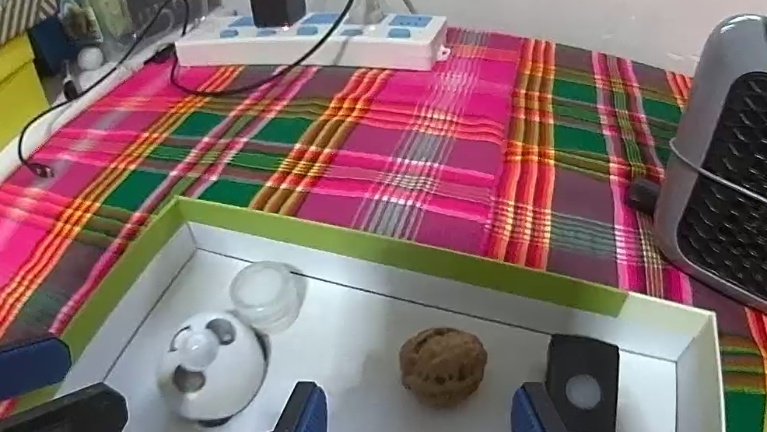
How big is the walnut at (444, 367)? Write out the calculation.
Actual size ≈ 3.0 cm
Endpoints: (399, 356), (482, 377)
Size in the image = sqrt((482 - 399)^2 + (377 - 356)^2) = 86 px
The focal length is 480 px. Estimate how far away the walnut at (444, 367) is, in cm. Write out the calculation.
Distance from the camera = focal length * actual size / size in the image = 480 * 3.0 / 86 = 16.7 cm
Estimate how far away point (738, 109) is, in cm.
14.7
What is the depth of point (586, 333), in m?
0.18
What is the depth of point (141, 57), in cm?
43.4
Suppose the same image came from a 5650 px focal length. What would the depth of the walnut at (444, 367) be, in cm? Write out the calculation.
Distance from the camera = focal length * actual size / size in the image = 5650 * 3.0 / 86 = 197.1 cm
